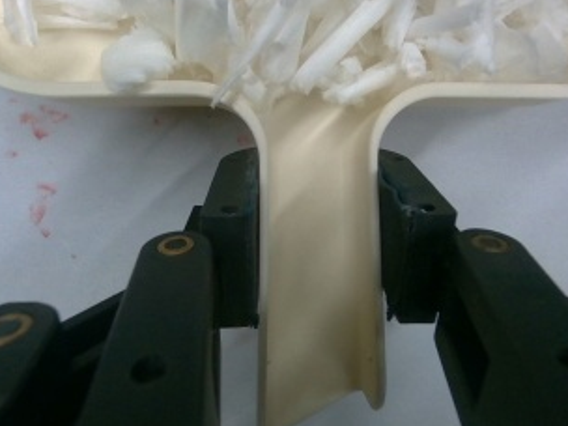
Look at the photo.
Judge whether the spot at pixel column 279, row 255 lies more than 0.08m away from the camera. Return a boolean.
True
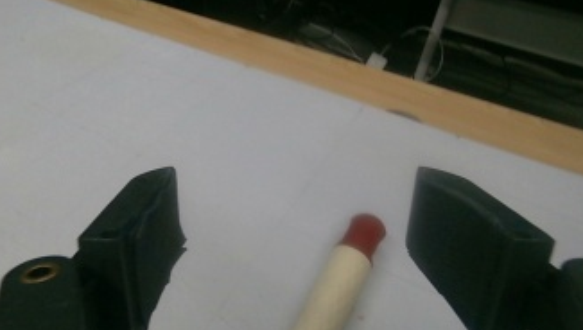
Judge whether the spot at pixel column 377, row 122 lies more than 0.18m away from the camera. Return a boolean.
True
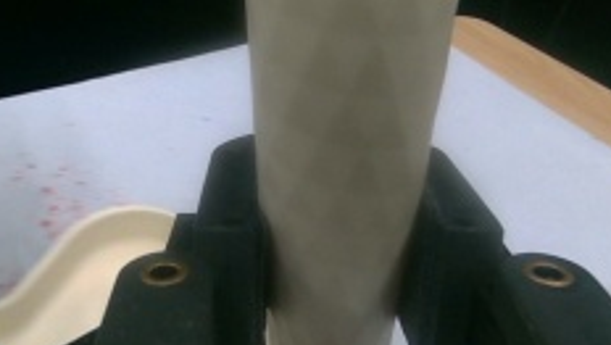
Judge whether the spot at pixel column 496, row 130 lies more than 0.2m away from the camera. Return a boolean.
True
